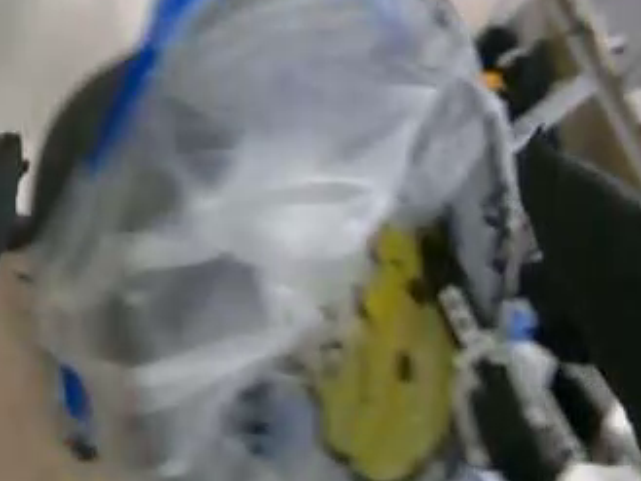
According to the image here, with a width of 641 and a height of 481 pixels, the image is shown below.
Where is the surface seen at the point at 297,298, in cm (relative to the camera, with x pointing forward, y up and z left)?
(29.3, -1.9, 1.2)

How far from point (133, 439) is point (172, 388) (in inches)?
0.87

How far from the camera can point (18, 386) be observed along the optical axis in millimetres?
662

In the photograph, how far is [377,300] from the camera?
0.328 m

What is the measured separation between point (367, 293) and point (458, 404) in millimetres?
72

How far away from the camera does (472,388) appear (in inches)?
13.89

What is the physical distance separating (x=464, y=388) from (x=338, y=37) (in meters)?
0.156

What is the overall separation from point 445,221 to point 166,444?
0.580 ft

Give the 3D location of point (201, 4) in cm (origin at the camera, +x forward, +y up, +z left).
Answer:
(25.2, 7.3, 4.9)

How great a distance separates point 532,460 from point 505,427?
0.016 m

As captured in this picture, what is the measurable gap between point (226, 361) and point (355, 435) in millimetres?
85

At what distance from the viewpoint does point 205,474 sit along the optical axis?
267 millimetres

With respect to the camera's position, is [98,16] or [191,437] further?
[98,16]

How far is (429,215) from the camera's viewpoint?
0.347 m

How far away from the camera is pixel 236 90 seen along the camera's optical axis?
27.0cm

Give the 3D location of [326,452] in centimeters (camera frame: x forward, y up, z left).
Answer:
(31.4, -7.5, -0.1)

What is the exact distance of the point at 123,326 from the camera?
0.246 metres

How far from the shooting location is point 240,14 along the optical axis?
0.857 ft

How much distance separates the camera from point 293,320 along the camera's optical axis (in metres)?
0.292
